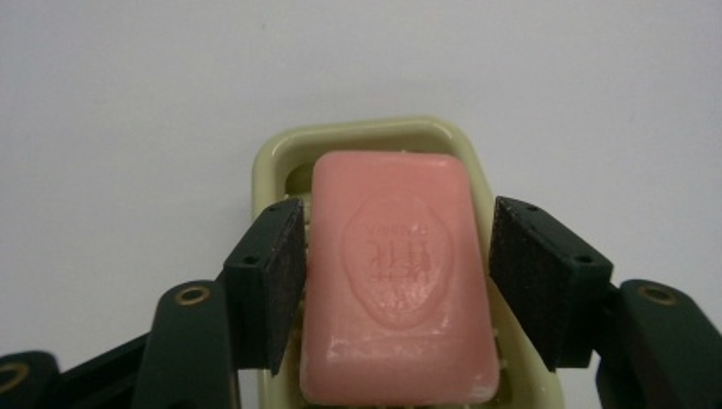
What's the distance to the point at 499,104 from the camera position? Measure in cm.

roughly 19.5 cm

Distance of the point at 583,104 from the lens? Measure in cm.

roughly 19.7 cm

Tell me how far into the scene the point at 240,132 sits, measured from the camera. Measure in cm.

roughly 18.1 cm

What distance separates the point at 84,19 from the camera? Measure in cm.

roughly 21.5 cm

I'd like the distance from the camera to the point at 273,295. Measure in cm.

roughly 7.2 cm

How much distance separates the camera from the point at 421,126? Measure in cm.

roughly 14.8 cm

